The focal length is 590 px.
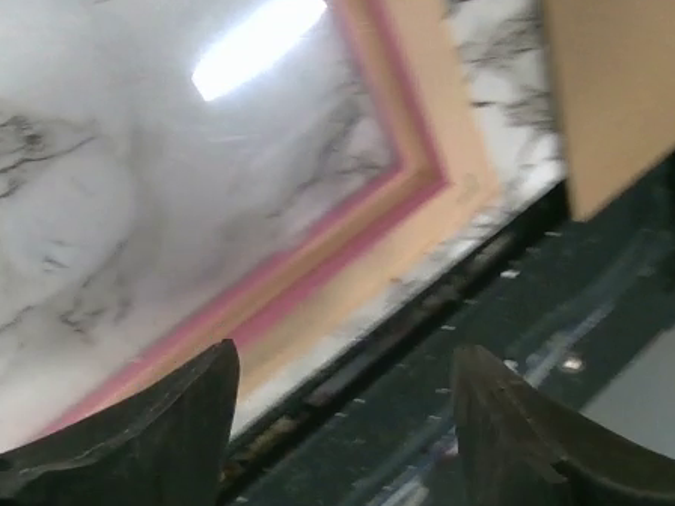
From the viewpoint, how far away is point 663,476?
0.06 metres

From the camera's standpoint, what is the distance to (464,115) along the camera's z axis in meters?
0.20

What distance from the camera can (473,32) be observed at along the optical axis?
185 millimetres

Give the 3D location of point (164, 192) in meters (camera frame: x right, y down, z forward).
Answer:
(-0.045, -0.016, 0.157)

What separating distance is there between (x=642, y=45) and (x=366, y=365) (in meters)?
0.16

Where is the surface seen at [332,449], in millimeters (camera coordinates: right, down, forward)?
(-2, 78, 230)

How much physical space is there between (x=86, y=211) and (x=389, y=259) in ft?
0.32

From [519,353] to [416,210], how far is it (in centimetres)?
10.5

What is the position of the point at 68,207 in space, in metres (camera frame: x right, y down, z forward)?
(-0.065, -0.011, 0.147)

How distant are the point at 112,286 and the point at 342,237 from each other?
0.229 ft

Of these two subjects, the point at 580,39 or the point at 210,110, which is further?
the point at 580,39

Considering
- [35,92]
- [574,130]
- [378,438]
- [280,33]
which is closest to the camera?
[35,92]

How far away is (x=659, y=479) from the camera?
0.06 meters

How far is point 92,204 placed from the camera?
149 mm

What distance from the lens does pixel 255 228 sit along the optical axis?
174 mm

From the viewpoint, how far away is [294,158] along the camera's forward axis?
0.563ft

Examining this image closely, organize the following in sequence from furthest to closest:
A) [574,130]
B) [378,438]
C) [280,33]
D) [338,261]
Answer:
[378,438] > [574,130] > [338,261] > [280,33]

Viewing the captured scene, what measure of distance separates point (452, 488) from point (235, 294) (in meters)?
0.10

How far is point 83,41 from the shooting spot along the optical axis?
5.33 inches

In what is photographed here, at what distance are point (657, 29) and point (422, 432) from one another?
0.19 metres

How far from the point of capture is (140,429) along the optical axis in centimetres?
8.9

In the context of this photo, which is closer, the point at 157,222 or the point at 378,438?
the point at 157,222
